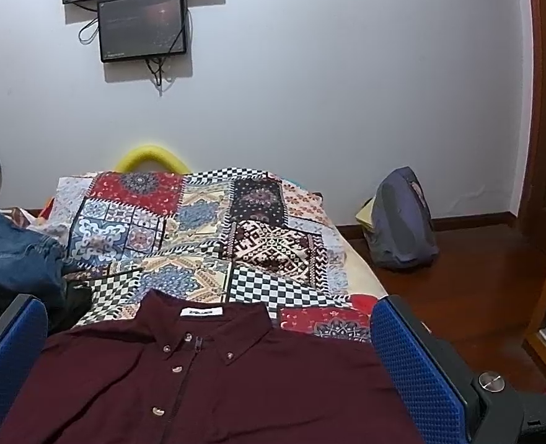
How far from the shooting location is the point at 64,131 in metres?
1.642

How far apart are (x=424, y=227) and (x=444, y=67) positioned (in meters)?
0.812

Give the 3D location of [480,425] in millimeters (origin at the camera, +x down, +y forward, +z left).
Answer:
(43, 64, -45)

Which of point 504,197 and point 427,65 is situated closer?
point 427,65

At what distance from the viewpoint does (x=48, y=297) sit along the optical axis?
1.739 feet

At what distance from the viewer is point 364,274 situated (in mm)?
853

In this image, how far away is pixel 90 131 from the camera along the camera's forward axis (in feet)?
5.451

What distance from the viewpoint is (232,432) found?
1.196 feet

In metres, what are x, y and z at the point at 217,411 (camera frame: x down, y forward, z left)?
(0.218, 0.398, 0.055)

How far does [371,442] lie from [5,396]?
387 mm

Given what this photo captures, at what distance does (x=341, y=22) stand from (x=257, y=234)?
1230 mm

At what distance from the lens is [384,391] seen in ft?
1.428

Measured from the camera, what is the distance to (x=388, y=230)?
1726 mm

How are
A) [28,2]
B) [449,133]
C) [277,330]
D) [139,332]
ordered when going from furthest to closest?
[449,133], [28,2], [277,330], [139,332]

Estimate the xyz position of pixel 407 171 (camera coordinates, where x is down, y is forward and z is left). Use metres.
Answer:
(-0.234, 1.788, -0.666)

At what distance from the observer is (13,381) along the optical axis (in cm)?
7.6

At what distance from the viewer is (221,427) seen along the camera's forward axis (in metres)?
0.369

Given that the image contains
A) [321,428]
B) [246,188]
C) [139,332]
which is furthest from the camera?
[246,188]

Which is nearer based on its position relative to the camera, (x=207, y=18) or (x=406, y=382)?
(x=406, y=382)

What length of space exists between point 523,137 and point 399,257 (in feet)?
3.785

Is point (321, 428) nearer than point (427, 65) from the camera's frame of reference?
Yes

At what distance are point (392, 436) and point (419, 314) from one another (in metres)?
1.149

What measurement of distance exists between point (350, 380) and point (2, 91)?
78.47 inches
